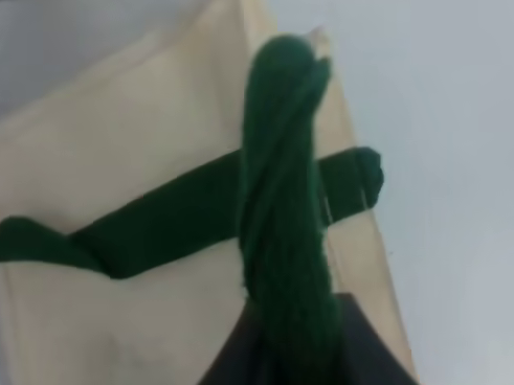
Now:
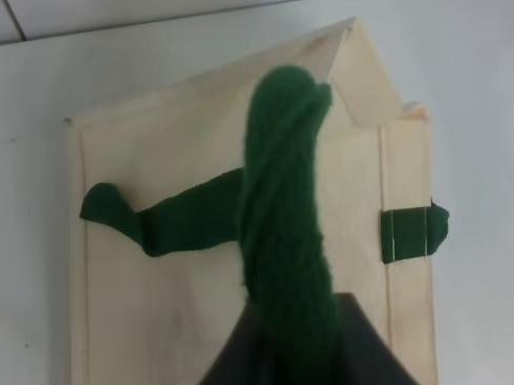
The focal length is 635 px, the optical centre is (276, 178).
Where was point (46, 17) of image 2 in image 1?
out of view
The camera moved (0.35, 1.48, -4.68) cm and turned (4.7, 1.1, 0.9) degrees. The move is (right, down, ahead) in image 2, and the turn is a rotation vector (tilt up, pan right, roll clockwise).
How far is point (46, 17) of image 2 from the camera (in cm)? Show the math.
Match in image 1: out of view, so can't triangulate
Depth by eye: about 50.7 cm
